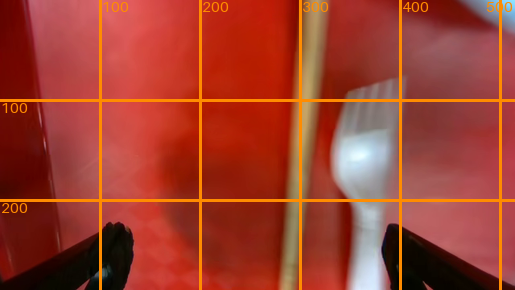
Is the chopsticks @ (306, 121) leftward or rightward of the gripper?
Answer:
right
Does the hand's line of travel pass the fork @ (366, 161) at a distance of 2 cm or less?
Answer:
no
